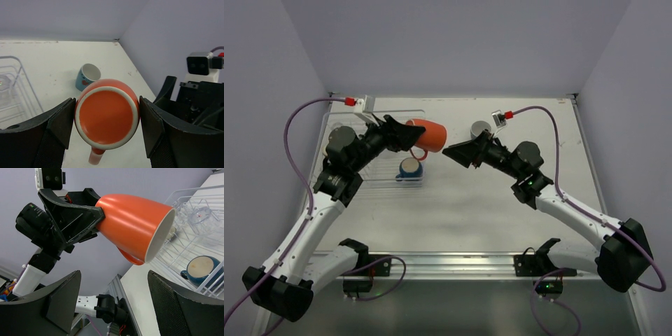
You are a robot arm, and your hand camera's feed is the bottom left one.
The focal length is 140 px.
The arm's lateral step to align the jaws with the upright dark-blue mug at <201, 269> is twenty-one centimetres to the right.
Measured from the fingertips, the orange mug at <135, 227> is six centimetres away.
